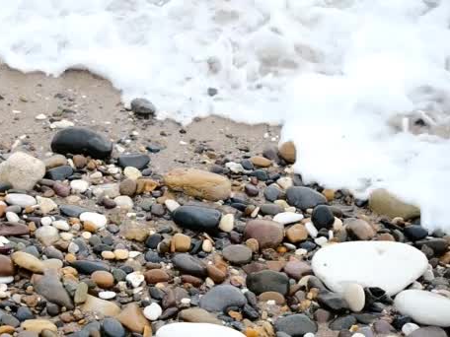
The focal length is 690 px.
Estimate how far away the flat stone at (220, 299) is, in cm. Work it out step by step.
Opposite edges: (198, 304), (243, 292)
Physical size ≈ 17.1 cm
Size in the image = √((243 - 198)² + (304 - 292)²) = 47 px
Distance = focal length × physical size / size in the image = 690 × 17.1 / 47 = 251.0 cm
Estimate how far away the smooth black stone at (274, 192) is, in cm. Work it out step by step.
Opposite edges: (263, 192), (283, 192)
Physical size ≈ 9.6 cm
Size in the image = 283 - 263 = 20 px
Distance = focal length × physical size / size in the image = 690 × 9.6 / 20 = 331.2 cm
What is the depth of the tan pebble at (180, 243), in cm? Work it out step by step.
Opposite edges: (170, 242), (191, 242)
Physical size ≈ 8.7 cm
Size in the image = 191 - 170 = 21 px
Distance = focal length × physical size / size in the image = 690 × 8.7 / 21 = 285.9 cm
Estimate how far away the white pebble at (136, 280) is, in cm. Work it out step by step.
Opposite edges: (125, 279), (144, 279)
Physical size ≈ 7.3 cm
Size in the image = 144 - 125 = 19 px
Distance = focal length × physical size / size in the image = 690 × 7.3 / 19 = 265.1 cm
